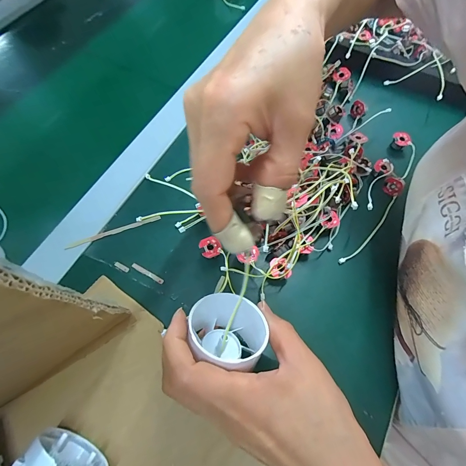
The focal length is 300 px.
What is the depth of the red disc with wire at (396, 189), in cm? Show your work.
Endpoints: (393, 176), (343, 263)
True size ~ 10.1 cm
Apparent size = sqrt((393 - 343)**2 + (263 - 176)**2) = 100 px
Distance = focal length * true size / apparent size = 300 * 10.1 / 100 = 30.3 cm
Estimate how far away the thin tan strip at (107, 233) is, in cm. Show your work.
Endpoints: (64, 248), (160, 216)
True size ~ 9.7 cm
Apparent size = sqrt((160 - 64)**2 + (248 - 216)**2) = 101 px
Distance = focal length * true size / apparent size = 300 * 9.7 / 101 = 28.8 cm
